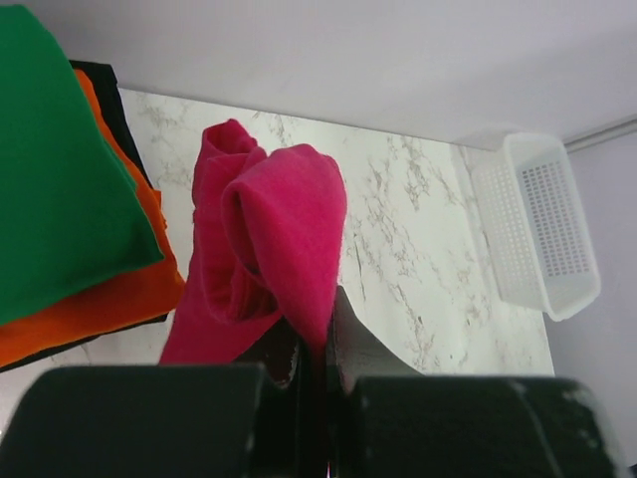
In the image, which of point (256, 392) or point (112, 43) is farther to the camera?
point (112, 43)

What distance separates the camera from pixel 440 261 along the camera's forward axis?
0.686 metres

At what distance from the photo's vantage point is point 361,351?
0.266 ft

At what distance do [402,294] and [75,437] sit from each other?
0.608m

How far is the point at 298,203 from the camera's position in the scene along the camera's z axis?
4.58 inches

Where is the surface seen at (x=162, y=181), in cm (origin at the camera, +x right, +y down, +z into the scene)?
(-17.9, -6.5, 43.0)

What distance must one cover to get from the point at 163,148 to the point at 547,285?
805 mm

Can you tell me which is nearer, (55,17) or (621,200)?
(55,17)

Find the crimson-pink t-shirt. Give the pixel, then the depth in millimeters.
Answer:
[284, 223], 109 millimeters

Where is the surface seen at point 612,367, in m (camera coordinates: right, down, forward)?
(0.612, 0.271, 0.818)

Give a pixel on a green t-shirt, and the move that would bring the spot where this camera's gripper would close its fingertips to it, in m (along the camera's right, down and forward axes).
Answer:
(60, 159), offset (-0.172, -0.071, 0.104)

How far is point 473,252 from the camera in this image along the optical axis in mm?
748

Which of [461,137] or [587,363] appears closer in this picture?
[461,137]

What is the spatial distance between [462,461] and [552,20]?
50.1 cm

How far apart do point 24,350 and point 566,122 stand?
0.879m

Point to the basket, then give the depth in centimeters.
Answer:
[542, 223], 87.3 centimeters

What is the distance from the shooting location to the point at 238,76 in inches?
17.07

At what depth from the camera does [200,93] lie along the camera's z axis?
0.459 metres

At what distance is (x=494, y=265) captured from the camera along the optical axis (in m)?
0.781

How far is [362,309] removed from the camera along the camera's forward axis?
0.562 meters
